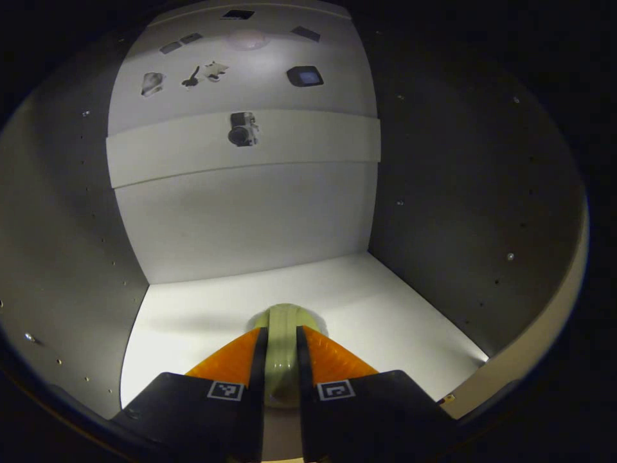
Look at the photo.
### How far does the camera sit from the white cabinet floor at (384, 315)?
~227 millimetres.

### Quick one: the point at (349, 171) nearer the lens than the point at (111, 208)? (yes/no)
No.

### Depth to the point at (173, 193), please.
~211 millimetres.

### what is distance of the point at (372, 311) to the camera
~235 millimetres.

